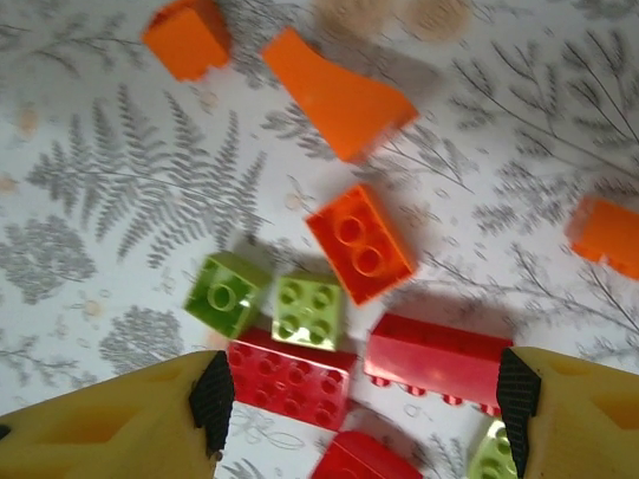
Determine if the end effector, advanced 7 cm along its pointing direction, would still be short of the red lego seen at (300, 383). yes
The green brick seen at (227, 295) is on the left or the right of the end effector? Left, I think.
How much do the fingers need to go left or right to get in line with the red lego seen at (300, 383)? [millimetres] That's 29 mm left.
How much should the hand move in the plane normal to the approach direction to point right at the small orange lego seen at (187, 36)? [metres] It's 0.084 m left and 0.047 m up.
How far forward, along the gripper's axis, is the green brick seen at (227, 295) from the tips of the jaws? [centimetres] Approx. 12.0 cm.
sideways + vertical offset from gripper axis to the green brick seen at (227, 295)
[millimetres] Shift 67 mm left and 72 mm down.
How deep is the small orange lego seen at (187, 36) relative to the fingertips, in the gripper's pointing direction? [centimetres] That'd be 16.5 cm.
